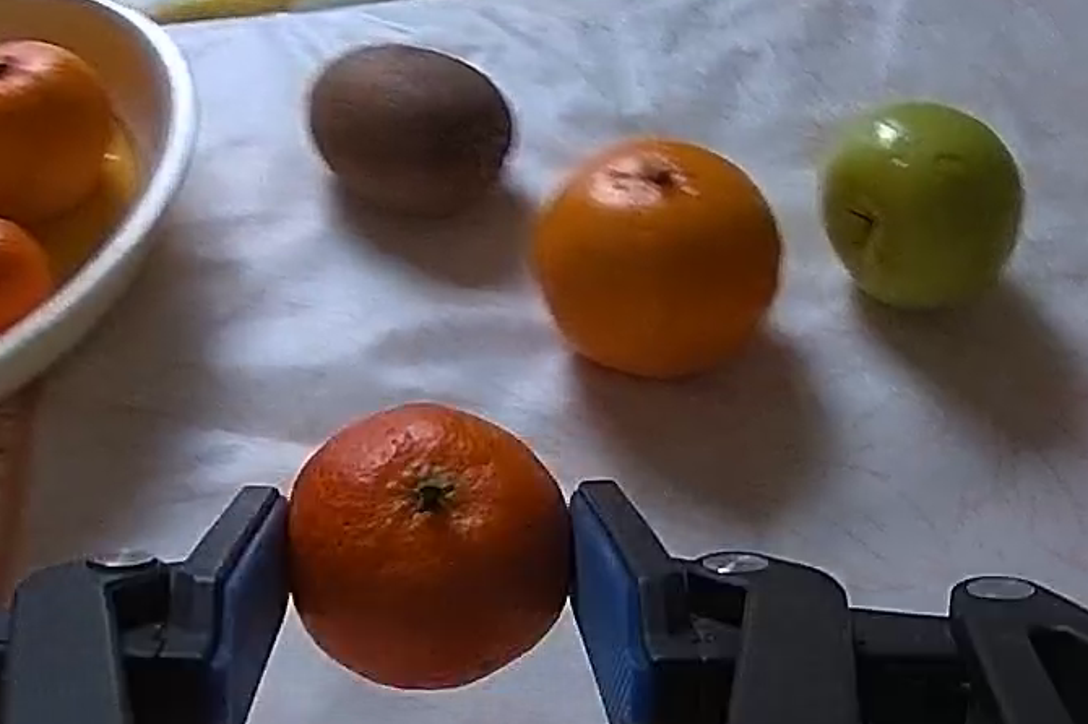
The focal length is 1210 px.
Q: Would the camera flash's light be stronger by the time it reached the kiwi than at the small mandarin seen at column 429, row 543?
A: no
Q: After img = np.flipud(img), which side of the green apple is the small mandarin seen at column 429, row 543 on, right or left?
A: left
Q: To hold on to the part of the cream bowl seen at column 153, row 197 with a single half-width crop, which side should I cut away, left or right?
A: right
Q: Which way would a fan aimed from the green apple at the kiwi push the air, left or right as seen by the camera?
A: left
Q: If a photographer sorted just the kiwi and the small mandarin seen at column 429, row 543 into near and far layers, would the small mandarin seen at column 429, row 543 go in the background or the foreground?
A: the foreground
